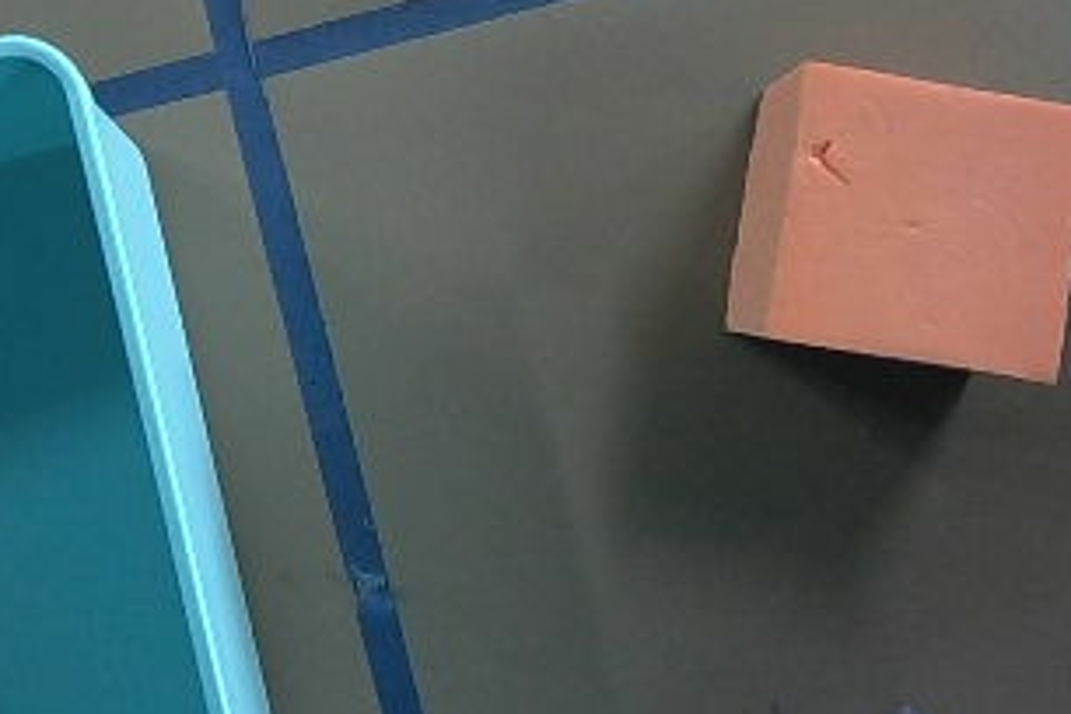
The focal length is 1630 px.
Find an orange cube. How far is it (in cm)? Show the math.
Position in the image: (915, 204)
Edges: (890, 354), (932, 84)
Apparent size = √((932 − 890)² + (354 − 84)²) = 273 px
True size ≈ 5.8 cm
Distance from the camera = focal length × true size ÷ apparent size = 1630 × 5.8 ÷ 273 = 34.6 cm
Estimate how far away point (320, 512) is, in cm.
40.3
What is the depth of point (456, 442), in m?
0.40
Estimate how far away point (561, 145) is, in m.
0.41
